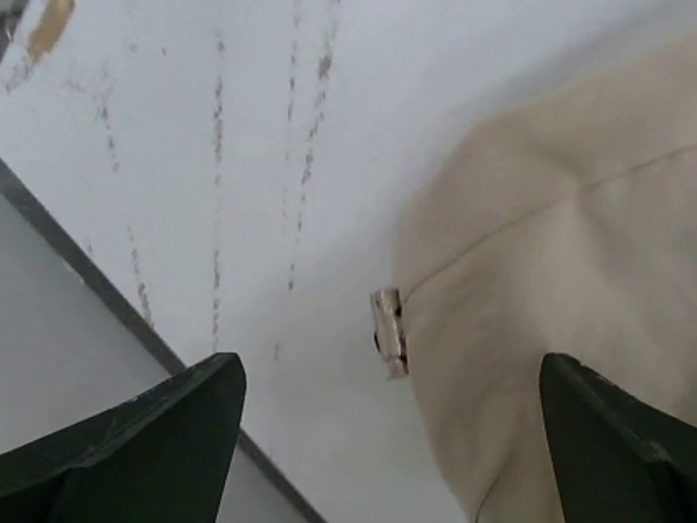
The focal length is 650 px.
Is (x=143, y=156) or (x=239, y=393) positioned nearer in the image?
(x=239, y=393)

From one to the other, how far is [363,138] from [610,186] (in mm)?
70

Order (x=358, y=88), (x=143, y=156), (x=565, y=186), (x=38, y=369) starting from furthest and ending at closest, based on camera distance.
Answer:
(x=38, y=369)
(x=143, y=156)
(x=358, y=88)
(x=565, y=186)

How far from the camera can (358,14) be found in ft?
0.564

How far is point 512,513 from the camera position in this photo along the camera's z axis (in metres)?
0.155

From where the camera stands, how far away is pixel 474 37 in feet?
0.528

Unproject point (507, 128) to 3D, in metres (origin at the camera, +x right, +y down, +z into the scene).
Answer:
(0.038, -0.032, 0.153)

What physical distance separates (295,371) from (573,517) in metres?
0.122

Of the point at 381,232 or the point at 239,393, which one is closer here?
the point at 239,393

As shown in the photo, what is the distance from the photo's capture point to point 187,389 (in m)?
0.121

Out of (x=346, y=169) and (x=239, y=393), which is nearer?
(x=239, y=393)

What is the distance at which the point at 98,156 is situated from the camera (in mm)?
227

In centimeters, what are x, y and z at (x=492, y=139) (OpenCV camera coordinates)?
(3.5, -2.9, 15.5)

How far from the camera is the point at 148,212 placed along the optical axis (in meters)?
0.226

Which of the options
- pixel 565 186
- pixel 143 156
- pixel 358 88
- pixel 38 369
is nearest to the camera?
pixel 565 186

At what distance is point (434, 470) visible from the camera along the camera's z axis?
0.210 meters

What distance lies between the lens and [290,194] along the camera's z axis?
200 mm

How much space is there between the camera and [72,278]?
309 millimetres

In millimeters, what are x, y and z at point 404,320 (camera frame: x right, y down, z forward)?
(16, 16, 177)

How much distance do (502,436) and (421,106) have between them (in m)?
0.088

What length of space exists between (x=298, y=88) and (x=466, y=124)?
50 millimetres

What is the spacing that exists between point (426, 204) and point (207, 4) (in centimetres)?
8.5

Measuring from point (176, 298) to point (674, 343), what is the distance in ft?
0.539
